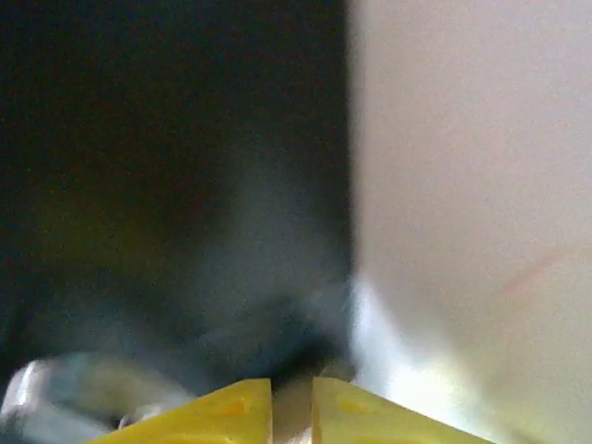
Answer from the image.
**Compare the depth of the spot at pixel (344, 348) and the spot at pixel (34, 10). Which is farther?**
The spot at pixel (344, 348) sits farther back.

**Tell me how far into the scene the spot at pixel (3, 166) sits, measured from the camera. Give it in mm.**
Maybe 73 millimetres.

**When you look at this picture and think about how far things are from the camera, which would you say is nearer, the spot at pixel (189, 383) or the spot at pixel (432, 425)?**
The spot at pixel (432, 425) is closest.

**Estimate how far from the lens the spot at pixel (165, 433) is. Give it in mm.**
About 72 millimetres.

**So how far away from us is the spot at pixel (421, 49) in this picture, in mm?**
Looks like 65 millimetres.

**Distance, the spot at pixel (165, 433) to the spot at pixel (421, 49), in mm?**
approx 60 millimetres

